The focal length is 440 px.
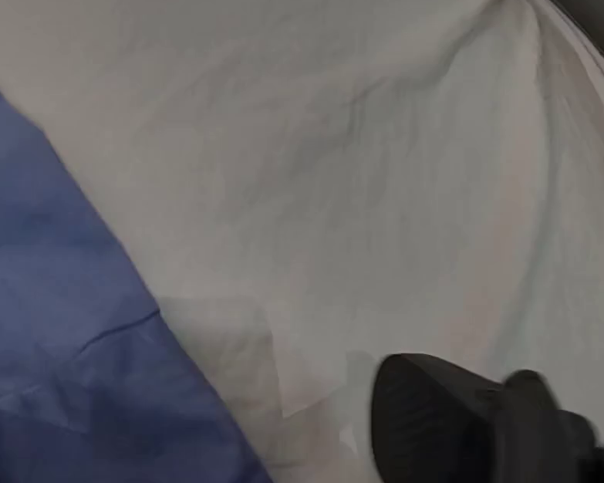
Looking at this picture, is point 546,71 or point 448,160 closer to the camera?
point 448,160

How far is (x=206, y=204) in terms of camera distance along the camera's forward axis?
5.39 inches

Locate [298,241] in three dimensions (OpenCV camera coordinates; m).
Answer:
(-0.001, 0.000, 0.143)

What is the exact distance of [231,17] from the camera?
0.201 metres

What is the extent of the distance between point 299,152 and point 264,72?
0.155 feet

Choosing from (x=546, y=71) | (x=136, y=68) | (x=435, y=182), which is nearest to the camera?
(x=136, y=68)

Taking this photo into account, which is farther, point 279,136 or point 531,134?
point 531,134

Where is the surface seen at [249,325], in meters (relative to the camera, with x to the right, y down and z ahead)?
(-0.014, 0.024, 0.122)

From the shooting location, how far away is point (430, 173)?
0.189 metres

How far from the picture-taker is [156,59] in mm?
165

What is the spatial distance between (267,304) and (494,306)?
0.301ft

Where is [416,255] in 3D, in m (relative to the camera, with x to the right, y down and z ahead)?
(0.042, 0.006, 0.161)

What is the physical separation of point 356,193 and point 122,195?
85 millimetres

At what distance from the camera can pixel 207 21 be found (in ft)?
0.630

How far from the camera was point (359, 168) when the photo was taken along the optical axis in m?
0.173

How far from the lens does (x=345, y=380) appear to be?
4.92 inches

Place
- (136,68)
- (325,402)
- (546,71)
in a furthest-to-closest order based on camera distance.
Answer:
(546,71) > (136,68) > (325,402)

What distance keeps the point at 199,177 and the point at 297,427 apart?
0.274ft

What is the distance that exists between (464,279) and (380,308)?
4.3cm

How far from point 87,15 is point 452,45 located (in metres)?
0.236

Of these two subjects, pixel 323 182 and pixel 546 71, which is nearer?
pixel 323 182

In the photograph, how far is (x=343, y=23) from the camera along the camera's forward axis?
0.779 ft

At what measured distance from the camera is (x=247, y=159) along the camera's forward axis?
0.153 metres
